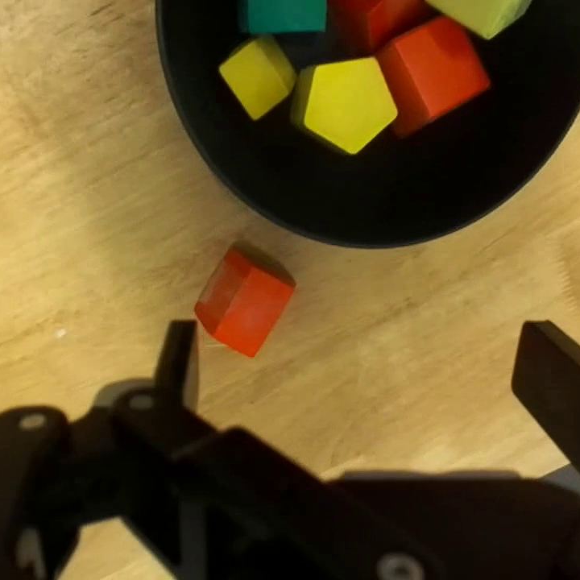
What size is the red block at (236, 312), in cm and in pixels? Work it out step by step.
Actual span: about 4.0 cm
Edge pixels: (220, 341), (262, 266)
Apparent span = sqrt((262 - 220)^2 + (341 - 266)^2) = 86 px
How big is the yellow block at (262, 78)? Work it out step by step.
Actual span: about 2.8 cm
Edge pixels: (240, 47), (279, 102)
Apparent span = sqrt((279 - 240)^2 + (102 - 47)^2) = 67 px
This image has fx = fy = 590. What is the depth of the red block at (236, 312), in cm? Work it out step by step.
Depth = focal length * actual span / apparent span = 590 * 4.0 / 86 = 27.4 cm
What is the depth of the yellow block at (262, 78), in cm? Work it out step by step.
Depth = focal length * actual span / apparent span = 590 * 2.8 / 67 = 24.7 cm
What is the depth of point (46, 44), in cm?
26.4
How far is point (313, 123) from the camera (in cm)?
24.5
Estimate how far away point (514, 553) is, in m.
0.081
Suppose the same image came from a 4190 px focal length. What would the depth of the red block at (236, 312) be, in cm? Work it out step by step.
Depth = focal length * actual span / apparent span = 4190 * 4.0 / 86 = 194.9 cm
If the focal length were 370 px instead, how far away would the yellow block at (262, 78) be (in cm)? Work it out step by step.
Depth = focal length * actual span / apparent span = 370 * 2.8 / 67 = 15.5 cm
